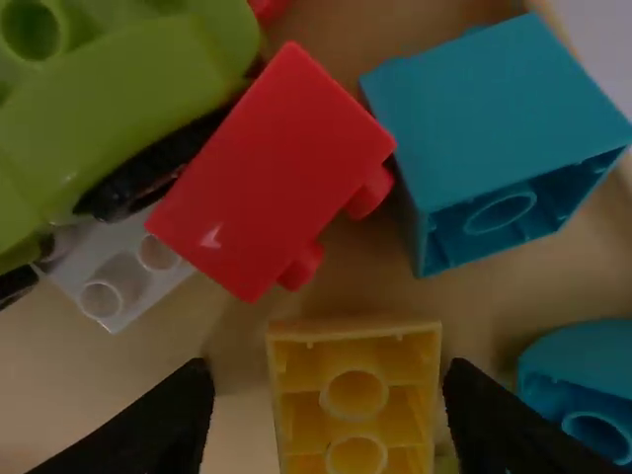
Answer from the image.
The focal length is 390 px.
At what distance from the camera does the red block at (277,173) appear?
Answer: About 2.0 inches.
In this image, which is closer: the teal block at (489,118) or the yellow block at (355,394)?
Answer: The teal block.
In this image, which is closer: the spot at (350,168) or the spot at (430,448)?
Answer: The spot at (350,168).
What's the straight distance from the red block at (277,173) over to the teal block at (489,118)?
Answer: About 1.3 inches.
